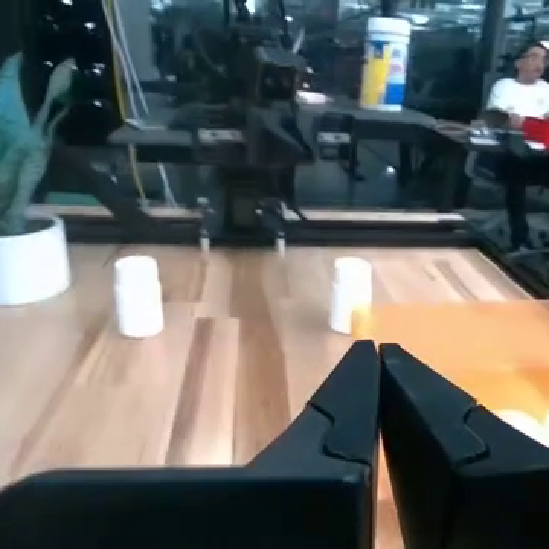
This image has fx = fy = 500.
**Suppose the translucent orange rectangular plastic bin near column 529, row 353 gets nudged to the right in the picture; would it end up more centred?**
no

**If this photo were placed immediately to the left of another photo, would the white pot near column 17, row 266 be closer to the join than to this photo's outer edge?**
no

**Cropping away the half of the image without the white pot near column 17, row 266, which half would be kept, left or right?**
left

